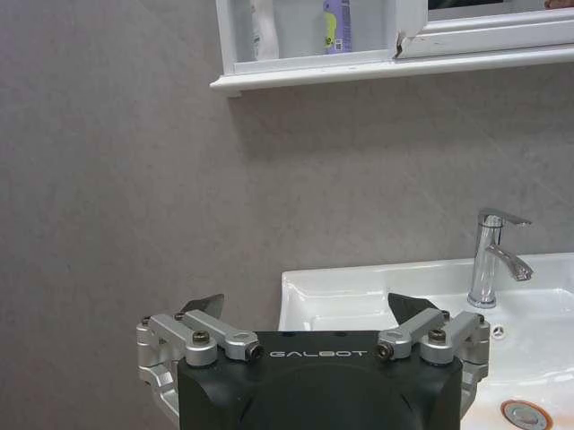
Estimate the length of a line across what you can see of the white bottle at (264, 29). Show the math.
True span ≈ 3.7 cm
Edges: (253, 30), (276, 28)
Span in the image = √((276 − 253)² + (30 − 28)²) = 23 px
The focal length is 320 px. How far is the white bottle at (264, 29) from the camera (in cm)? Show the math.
Depth = focal length × true span ÷ span in the image = 320 × 3.7 ÷ 23 = 51.5 cm
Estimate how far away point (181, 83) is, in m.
0.604
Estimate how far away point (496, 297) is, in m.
0.639
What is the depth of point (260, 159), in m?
0.637
